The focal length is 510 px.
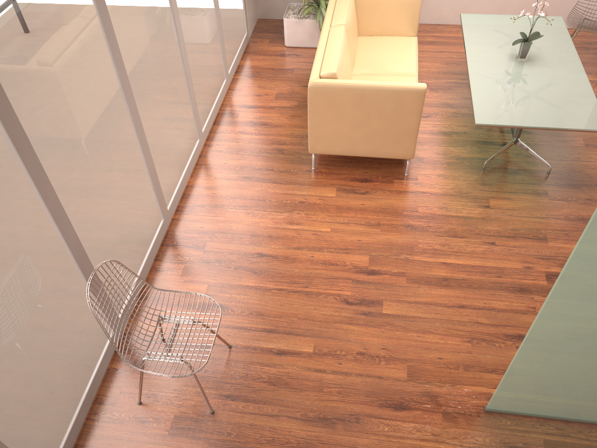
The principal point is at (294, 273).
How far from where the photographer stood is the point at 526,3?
227 inches

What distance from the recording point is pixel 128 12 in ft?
10.0

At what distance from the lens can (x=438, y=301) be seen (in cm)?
345

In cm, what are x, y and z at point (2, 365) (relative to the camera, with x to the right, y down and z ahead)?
(-126, 40, 223)

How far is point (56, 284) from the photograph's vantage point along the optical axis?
257 cm

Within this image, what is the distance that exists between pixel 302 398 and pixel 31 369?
145 centimetres

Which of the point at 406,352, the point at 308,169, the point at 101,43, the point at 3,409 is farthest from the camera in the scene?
the point at 308,169

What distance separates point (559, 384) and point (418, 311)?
100 centimetres

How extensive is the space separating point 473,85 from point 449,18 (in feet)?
7.92

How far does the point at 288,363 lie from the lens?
3180 mm

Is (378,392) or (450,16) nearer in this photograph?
(378,392)

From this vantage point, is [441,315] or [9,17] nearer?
[9,17]

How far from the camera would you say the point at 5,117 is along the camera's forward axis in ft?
6.88

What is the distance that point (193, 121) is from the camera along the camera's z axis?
4335 millimetres

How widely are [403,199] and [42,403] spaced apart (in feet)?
9.54

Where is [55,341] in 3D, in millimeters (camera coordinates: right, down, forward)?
(-1212, 342, 2608)

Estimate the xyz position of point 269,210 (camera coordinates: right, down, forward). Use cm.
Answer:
(-20, -50, 408)

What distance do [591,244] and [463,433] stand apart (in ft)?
4.59

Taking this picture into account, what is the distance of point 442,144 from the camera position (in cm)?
455

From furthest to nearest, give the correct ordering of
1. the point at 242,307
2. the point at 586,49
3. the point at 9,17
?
the point at 586,49 > the point at 242,307 > the point at 9,17

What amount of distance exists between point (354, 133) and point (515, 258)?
1531 millimetres

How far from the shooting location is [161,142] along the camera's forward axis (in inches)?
146

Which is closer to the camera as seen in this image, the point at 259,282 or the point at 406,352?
the point at 406,352
